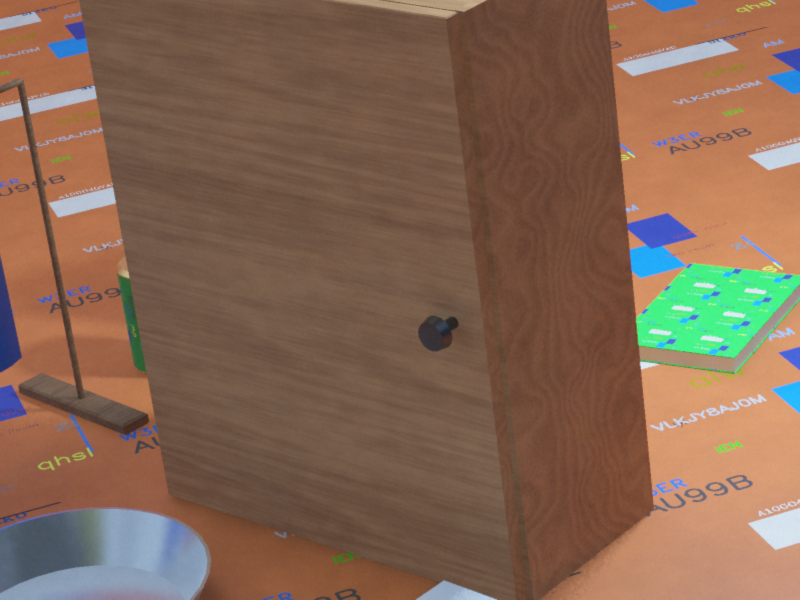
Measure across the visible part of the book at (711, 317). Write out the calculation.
True size ≈ 12.7 cm
Edges: (644, 310), (777, 325)
Apparent size = √((777 − 644)² + (325 − 310)²) = 134 px
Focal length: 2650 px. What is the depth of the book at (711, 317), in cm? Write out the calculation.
Distance = focal length × true size ÷ apparent size = 2650 × 12.7 ÷ 134 = 251.2 cm
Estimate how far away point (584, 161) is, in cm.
204.4
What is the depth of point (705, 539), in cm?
216.0
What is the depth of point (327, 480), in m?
2.19
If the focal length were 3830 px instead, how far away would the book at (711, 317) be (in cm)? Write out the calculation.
Distance = focal length × true size ÷ apparent size = 3830 × 12.7 ÷ 134 = 363.0 cm
